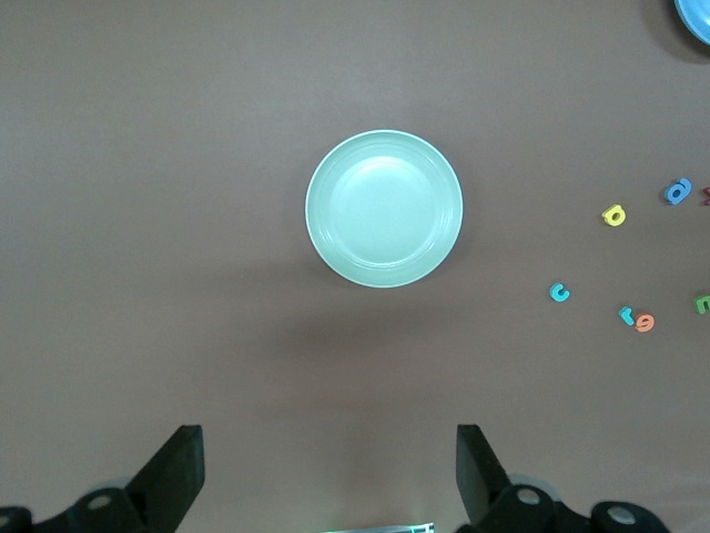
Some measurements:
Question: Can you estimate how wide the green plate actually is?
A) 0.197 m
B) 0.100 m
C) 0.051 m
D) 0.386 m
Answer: A

